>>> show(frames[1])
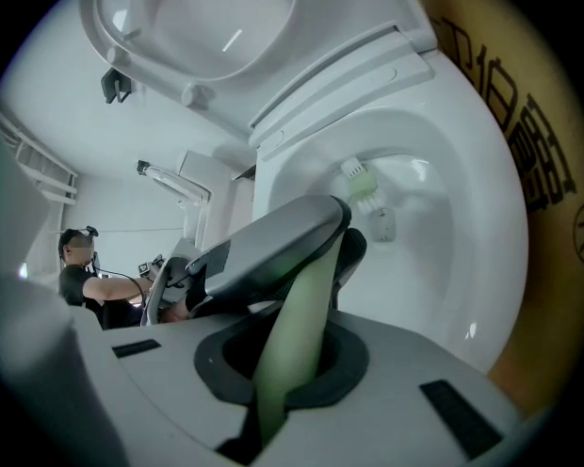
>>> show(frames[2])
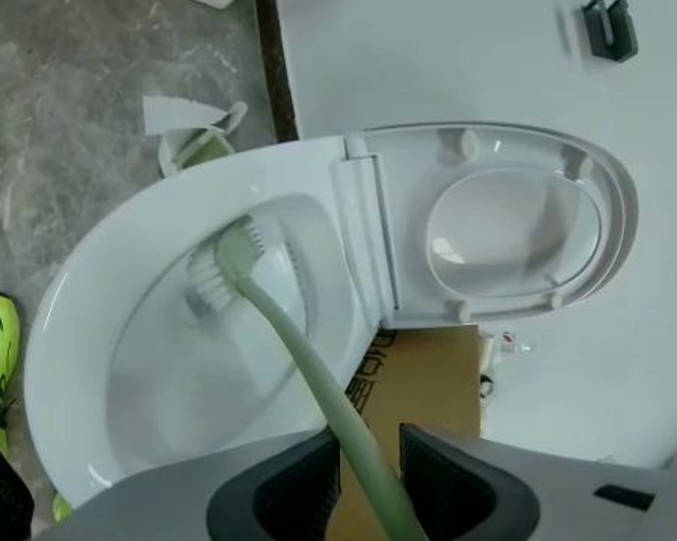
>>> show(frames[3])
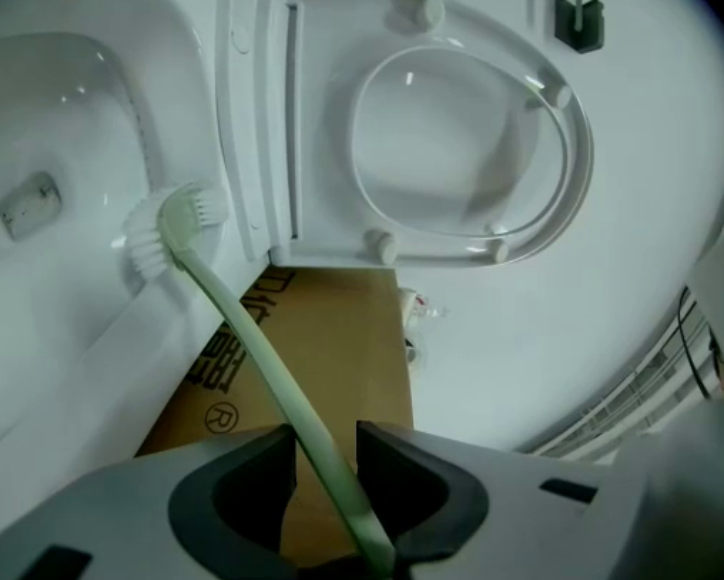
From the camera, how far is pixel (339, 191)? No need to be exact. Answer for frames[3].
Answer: 290 millimetres
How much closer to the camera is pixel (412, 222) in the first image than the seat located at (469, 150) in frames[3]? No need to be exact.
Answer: 41 millimetres
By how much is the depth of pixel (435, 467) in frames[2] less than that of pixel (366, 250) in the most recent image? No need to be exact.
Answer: 292 millimetres
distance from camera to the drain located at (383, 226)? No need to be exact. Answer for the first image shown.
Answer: 368 millimetres
